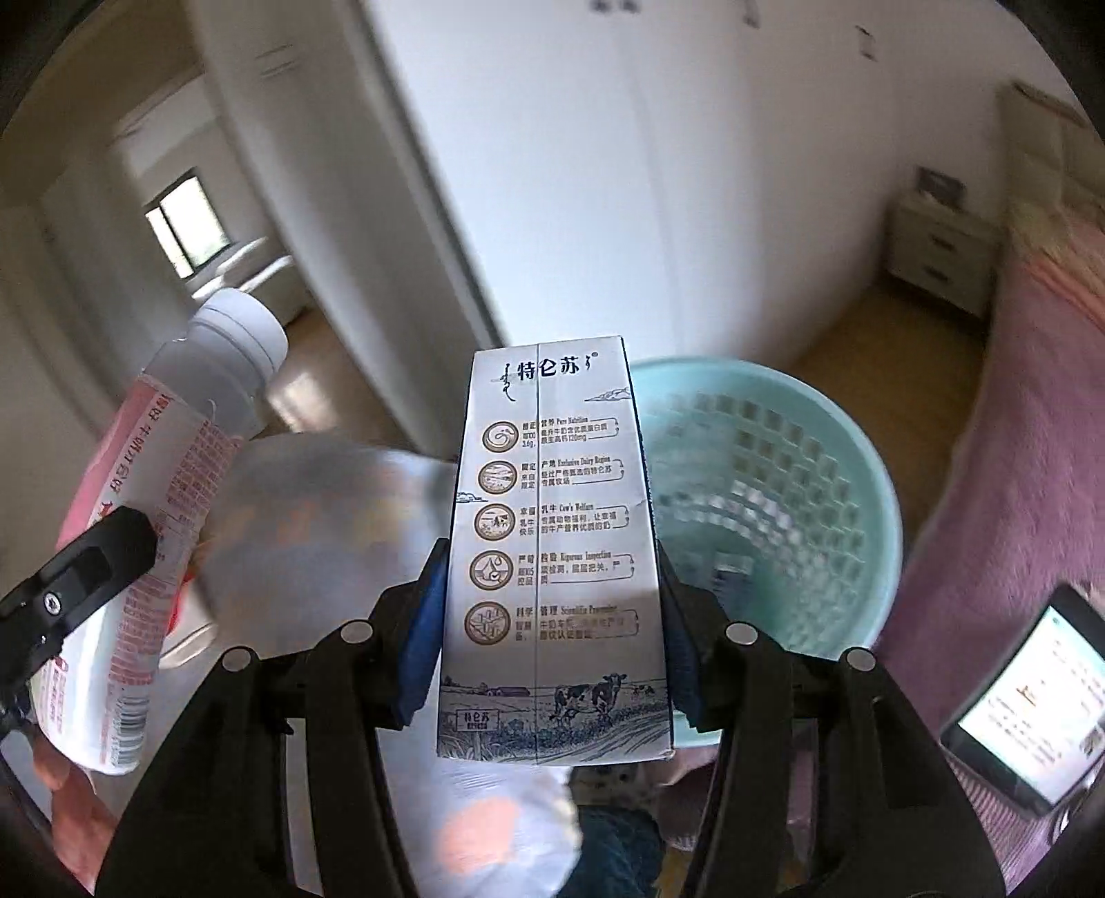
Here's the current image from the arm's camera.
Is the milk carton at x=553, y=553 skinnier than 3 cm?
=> no
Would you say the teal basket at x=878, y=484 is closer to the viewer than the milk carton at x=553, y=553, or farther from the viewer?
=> farther
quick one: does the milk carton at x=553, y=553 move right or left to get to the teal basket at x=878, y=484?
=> right
